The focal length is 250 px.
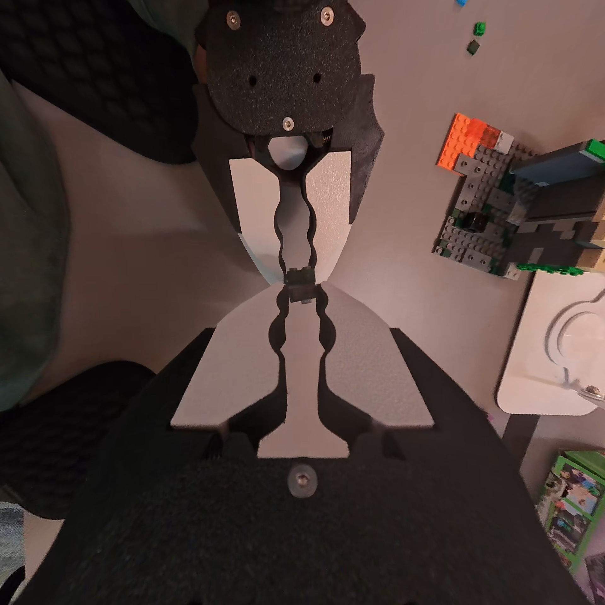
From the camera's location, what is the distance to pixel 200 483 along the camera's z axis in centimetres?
4.9

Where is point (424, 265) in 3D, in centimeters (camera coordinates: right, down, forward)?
(13.3, -4.0, 27.6)

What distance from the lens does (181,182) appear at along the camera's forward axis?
0.227 metres

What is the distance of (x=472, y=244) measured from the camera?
0.272 meters

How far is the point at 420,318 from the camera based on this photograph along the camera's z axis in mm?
289

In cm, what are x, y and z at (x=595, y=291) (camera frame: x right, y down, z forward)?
(35.4, -1.3, 30.7)

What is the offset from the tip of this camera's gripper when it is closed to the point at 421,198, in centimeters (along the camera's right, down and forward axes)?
(12.2, -9.8, 11.5)

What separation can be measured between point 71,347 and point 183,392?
25.8cm

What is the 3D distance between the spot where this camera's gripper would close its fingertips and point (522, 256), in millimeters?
257

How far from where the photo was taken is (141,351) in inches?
10.05

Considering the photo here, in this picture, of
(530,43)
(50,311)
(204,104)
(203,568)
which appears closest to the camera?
(203,568)

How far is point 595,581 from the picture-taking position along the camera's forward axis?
0.314 meters

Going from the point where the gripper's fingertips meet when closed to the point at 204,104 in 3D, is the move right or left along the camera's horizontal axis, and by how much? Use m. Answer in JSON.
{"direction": "left", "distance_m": 0.048}

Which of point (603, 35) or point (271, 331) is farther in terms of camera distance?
point (603, 35)

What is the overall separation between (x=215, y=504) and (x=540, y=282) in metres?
0.387

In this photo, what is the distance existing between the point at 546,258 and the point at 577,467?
30.9 centimetres

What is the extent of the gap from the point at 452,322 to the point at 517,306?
83mm

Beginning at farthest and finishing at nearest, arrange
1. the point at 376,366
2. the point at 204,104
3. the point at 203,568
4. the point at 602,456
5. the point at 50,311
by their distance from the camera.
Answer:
the point at 602,456 > the point at 50,311 > the point at 204,104 > the point at 376,366 > the point at 203,568

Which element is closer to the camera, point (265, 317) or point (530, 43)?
point (265, 317)

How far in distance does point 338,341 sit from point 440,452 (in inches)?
1.64

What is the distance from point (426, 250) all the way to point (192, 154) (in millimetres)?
244

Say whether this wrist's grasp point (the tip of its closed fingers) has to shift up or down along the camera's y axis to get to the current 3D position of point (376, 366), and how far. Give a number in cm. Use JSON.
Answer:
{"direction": "down", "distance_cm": 2.9}

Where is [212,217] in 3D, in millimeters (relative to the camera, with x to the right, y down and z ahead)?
(-84, -79, 237)

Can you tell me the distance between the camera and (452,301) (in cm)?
28.9

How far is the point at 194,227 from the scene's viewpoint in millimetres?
237

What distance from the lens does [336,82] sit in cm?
12.2
